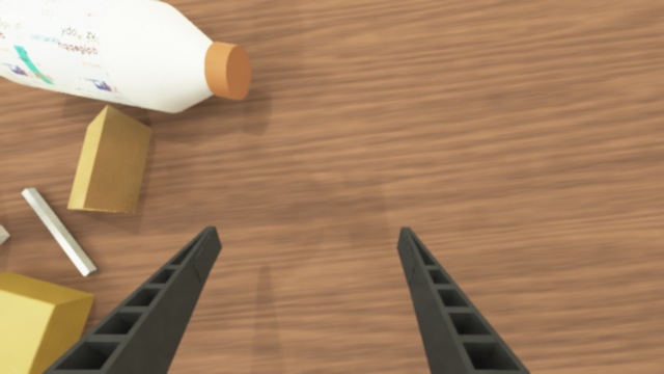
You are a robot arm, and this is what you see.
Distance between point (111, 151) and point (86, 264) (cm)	7
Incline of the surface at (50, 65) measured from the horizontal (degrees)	55
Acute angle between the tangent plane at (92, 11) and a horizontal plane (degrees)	4
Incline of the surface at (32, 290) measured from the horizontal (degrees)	90
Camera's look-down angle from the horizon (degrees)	79
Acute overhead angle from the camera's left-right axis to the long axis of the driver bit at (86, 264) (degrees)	44
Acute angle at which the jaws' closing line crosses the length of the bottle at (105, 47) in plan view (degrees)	12
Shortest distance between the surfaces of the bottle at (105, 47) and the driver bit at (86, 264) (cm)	7
